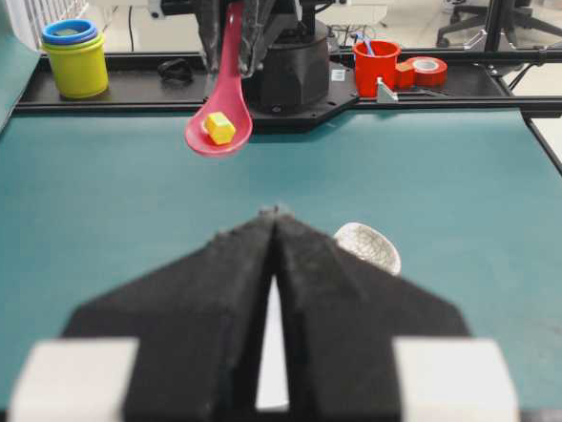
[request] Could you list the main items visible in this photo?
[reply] Gripper, spoon, yellow block, pale round object, containers, tape roll, office chair.
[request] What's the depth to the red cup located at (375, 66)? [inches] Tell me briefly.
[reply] Close to 32.5 inches.
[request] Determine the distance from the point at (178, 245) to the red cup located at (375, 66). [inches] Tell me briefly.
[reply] ~15.8 inches
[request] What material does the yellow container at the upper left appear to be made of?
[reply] It appears to be made of plastic.
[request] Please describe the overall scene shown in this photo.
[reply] A robotic setup stands over a teal tabletop, with a dark gripper out of focus in the foreground. Beyond it, a reddish spoon carrying a small yellow block is held above the table, and a pale round object rests on the surface. Colourful containers and a roll of red tape are visible along the far edge, with part of an office chair in the background.
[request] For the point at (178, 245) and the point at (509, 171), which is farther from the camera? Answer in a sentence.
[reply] The farther one is the point at (509, 171).
